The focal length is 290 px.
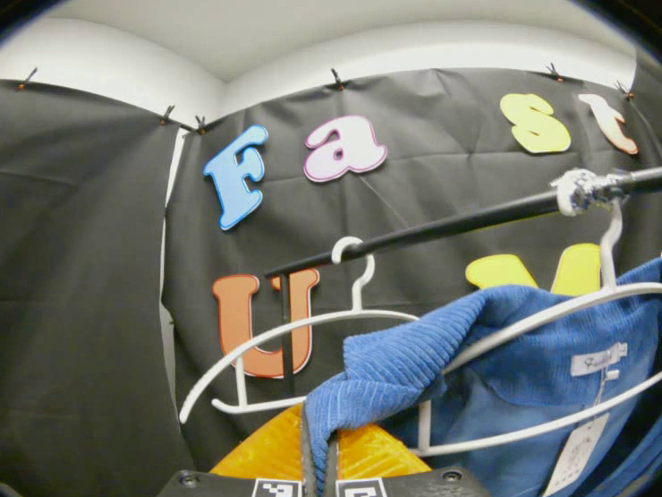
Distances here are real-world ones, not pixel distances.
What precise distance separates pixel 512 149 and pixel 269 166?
2.115 feet

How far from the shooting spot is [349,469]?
0.228ft

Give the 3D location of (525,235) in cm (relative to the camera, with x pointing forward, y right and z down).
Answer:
(51.2, 41.6, -4.6)

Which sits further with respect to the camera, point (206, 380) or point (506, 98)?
point (506, 98)

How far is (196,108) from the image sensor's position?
5.027 feet

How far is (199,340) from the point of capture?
2.265 feet

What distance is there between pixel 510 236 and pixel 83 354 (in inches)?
41.12

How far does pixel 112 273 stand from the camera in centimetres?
59.7

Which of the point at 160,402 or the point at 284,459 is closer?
the point at 284,459

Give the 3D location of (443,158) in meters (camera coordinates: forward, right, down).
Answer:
(0.618, 0.267, -0.251)

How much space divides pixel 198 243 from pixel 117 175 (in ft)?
1.209

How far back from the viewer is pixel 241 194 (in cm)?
76.4

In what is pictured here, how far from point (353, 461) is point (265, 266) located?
64.7 centimetres

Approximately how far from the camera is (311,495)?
53 mm

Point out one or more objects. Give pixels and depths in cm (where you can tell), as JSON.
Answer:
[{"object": "blue ribbed garment", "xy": [537, 372], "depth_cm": 12.4}, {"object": "white tag", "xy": [577, 456]}, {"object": "black rail", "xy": [465, 218], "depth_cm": 20.0}, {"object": "white hanger", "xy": [607, 295]}]

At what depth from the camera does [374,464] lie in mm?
72

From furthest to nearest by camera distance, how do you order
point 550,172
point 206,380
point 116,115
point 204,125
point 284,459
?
point 204,125
point 116,115
point 550,172
point 206,380
point 284,459

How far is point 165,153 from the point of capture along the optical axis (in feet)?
2.697
